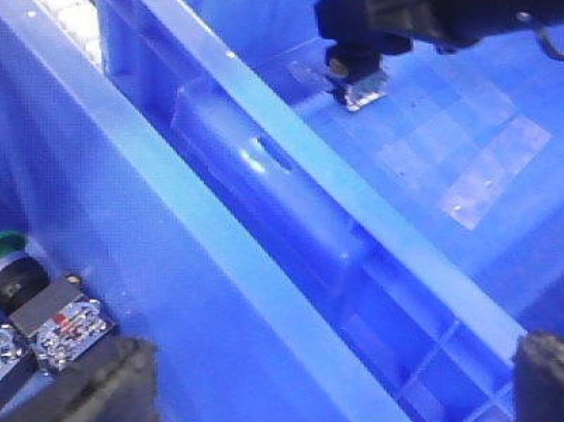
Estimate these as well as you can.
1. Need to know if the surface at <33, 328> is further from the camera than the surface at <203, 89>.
yes
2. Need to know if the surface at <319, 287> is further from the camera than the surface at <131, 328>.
no
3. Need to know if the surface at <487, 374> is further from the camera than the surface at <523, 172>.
no
